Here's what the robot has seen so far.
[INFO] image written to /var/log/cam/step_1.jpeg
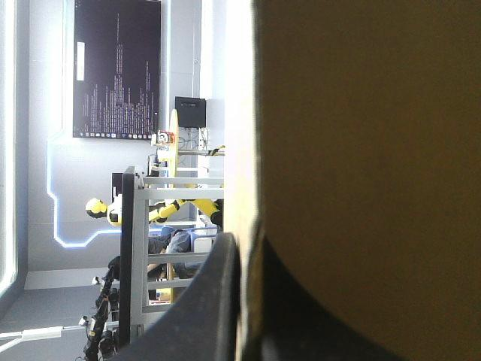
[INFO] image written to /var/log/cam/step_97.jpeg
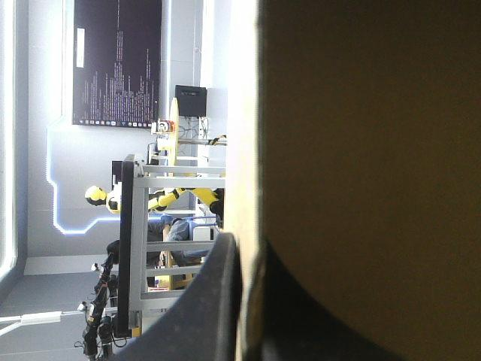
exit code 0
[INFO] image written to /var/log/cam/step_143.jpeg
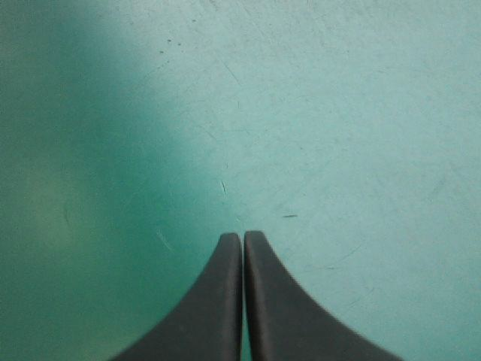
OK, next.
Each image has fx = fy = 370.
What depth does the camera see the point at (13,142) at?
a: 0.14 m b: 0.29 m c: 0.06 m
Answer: b
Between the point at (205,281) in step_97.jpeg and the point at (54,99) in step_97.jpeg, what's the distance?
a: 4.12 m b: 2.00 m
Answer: a
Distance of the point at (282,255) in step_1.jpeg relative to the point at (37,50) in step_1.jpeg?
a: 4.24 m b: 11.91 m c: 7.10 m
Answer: a
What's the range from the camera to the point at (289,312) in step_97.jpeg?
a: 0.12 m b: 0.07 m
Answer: b
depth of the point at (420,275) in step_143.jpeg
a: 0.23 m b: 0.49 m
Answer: a
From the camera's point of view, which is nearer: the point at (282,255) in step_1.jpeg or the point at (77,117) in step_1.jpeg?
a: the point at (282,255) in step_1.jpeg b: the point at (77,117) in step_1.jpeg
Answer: a
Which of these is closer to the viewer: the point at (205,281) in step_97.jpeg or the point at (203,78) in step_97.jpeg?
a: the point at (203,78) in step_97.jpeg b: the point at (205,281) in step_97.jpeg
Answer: b
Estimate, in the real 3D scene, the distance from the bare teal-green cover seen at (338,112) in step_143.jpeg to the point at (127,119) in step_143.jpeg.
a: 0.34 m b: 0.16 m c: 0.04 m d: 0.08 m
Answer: b
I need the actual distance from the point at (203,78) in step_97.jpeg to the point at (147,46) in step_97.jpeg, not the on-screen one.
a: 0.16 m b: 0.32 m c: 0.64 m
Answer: c
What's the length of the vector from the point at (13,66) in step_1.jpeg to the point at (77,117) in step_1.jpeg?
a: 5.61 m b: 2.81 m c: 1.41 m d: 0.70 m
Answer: d
